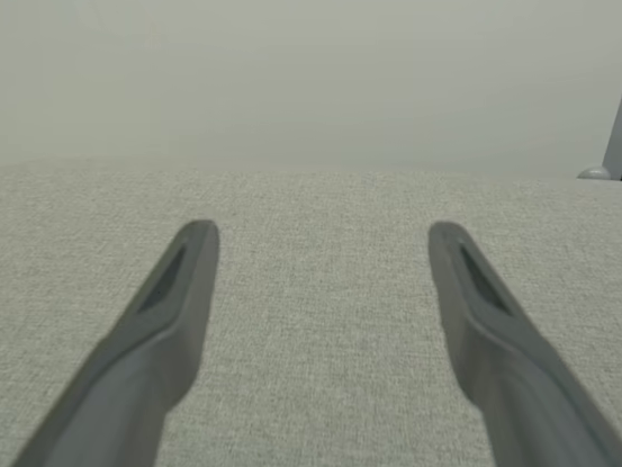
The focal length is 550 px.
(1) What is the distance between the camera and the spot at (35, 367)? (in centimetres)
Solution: 24.9
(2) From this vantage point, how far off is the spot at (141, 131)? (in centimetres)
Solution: 78.2
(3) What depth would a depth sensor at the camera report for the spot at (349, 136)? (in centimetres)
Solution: 73.3
